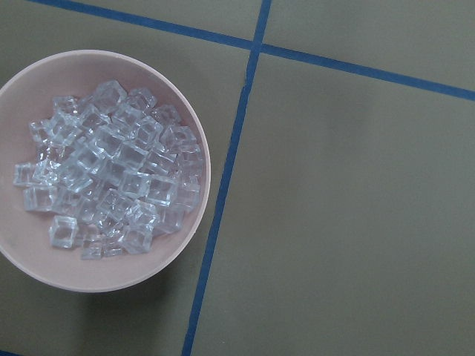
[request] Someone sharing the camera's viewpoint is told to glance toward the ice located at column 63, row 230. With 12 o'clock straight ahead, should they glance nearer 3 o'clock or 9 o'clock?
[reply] 9 o'clock.
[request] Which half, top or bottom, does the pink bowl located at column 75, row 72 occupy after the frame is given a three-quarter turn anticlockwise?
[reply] Top.
